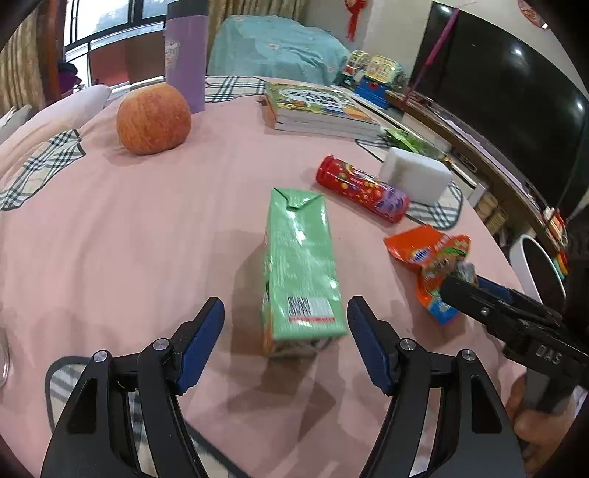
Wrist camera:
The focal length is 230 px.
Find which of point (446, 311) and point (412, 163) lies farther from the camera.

Point (412, 163).

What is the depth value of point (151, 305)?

~11.8 centimeters.

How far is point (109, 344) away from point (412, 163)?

~28.7 centimeters.

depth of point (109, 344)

~9.5 centimeters.

